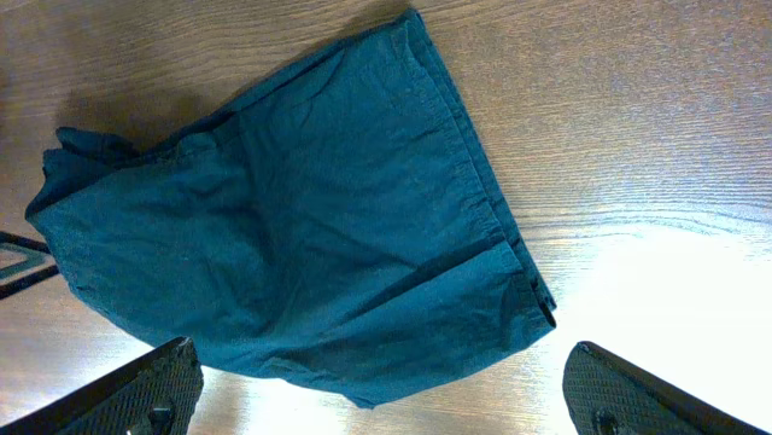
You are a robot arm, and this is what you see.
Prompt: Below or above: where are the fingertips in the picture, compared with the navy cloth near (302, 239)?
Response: Below.

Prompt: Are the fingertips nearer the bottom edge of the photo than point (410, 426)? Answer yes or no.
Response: No.

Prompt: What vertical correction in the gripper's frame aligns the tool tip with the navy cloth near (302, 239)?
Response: Down by 10.3 centimetres.

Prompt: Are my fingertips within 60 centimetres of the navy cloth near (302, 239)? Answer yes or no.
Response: Yes.

